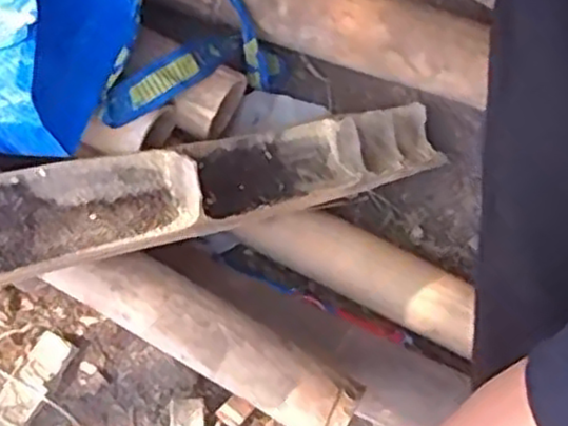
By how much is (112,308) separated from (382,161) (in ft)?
0.950

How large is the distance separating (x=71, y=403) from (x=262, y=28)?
400 mm

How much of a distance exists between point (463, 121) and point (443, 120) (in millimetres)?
24

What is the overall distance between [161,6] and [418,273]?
35.2 centimetres

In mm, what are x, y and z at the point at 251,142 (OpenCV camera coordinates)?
(-30, -65, 704)

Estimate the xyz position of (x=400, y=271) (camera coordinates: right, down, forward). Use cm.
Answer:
(10.8, 5.3, 70.3)

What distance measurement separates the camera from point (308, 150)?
0.731m

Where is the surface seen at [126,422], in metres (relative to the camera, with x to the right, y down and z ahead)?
(-0.148, 0.197, 0.741)

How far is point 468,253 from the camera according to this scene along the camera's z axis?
75.7cm

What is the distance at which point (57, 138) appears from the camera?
60.3cm

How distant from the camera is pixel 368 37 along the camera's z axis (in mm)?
722

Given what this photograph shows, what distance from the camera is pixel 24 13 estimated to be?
0.583 meters

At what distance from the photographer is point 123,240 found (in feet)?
1.959

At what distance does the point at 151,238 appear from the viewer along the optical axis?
601 mm

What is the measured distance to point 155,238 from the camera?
1.977 ft

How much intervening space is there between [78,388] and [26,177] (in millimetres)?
241

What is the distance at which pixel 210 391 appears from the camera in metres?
0.730

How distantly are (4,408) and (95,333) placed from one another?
0.340 ft
